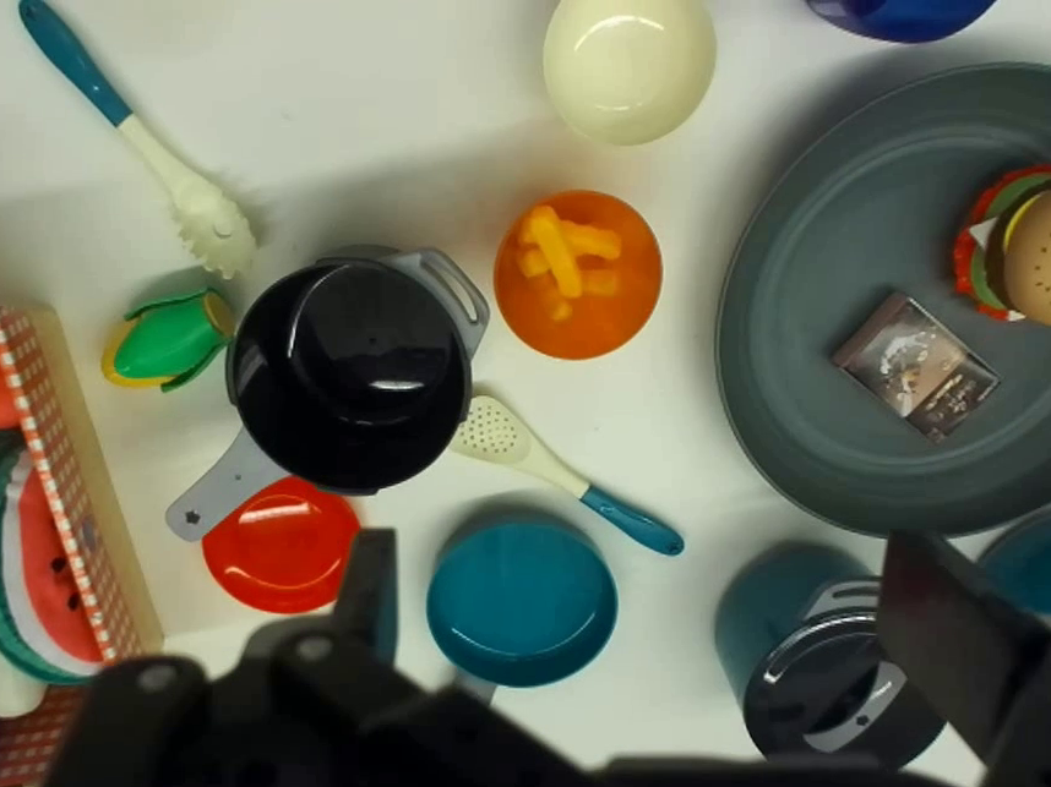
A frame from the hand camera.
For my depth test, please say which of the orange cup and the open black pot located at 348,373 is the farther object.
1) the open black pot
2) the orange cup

1

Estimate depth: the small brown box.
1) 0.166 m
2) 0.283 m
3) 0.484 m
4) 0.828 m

3

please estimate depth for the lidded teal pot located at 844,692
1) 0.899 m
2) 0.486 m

2

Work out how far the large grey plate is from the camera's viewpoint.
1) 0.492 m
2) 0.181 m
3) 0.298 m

1

